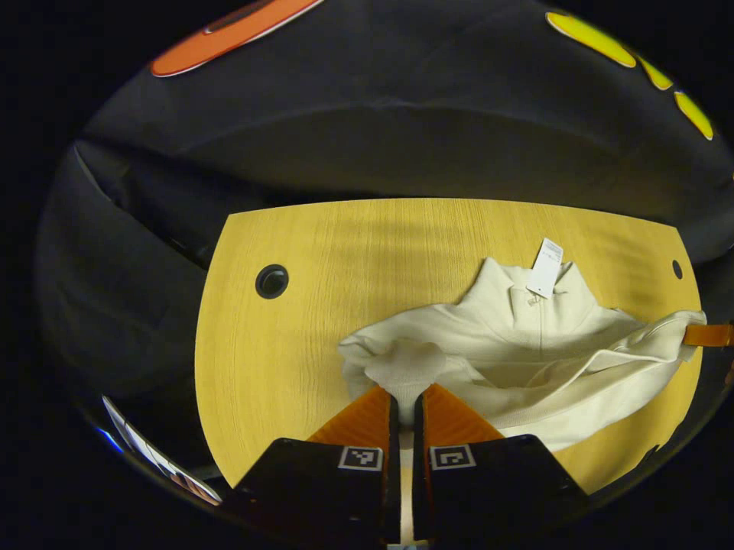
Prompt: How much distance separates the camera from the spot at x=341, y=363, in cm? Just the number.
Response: 29.8

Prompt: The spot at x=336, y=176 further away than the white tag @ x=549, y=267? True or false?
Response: True.

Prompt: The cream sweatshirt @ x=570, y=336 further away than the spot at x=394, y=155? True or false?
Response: False.

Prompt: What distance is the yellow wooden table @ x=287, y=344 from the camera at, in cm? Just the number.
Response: 32.3

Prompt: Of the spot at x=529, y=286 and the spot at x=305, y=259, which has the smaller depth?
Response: spot at x=529, y=286

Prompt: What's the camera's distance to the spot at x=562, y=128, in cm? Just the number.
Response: 19.8

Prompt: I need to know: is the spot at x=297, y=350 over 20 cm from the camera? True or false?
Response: True.

